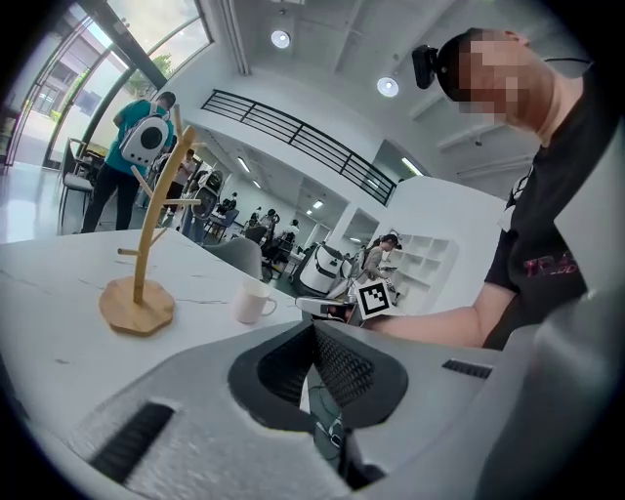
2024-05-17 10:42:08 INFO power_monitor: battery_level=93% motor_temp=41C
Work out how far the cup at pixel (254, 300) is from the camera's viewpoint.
0.3m
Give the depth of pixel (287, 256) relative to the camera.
3.4m
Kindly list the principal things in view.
Wooden stand, mug, table, gripper, people, backpack, railing, shelves, ceiling lights
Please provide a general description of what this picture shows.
A wide-angle view from a gripper shows a white tabletop with household items in a bright, spacious hall, where a person in a black shirt stands close by and other people are in the background.
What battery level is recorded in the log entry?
93%
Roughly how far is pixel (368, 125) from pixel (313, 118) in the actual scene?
1.5m
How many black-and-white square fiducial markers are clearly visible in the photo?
There is one such marker clearly visible.
